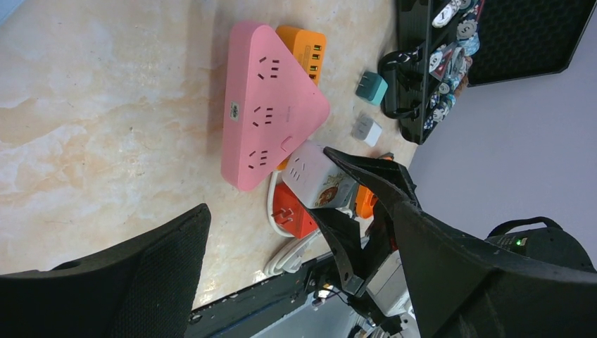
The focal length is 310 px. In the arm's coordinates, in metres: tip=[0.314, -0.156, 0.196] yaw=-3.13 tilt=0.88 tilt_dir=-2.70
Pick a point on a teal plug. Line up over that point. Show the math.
Teal plug: at (372, 88)
Spot straight below the gripper: (142, 116)
Offset right in the image ≈ 0.330 m
Offset up in the image ≈ -0.041 m (measured parallel to the ground, though from here the point appears above the landing spot)
Image right, in the arm's axes = (cos(yaw), sin(yaw)) = (cos(-3.13), sin(-3.13)) = (-1.000, -0.012)
Image up, in the arm's axes = (-sin(yaw), cos(yaw)) = (0.012, -1.000)
Move = offset right * image right + offset up * image up = 0.330 * (-1.000, -0.012) + (-0.041) * (0.012, -1.000) = (-0.330, 0.037) m
New position = tip + move = (0.314, -0.156) + (-0.330, 0.037) = (-0.016, -0.119) m
Length of the move = sqrt((-0.330)^2 + 0.037^2) = 0.332 m
Lined up already (within 0.02 m)? 0.332 >= 0.02, so no
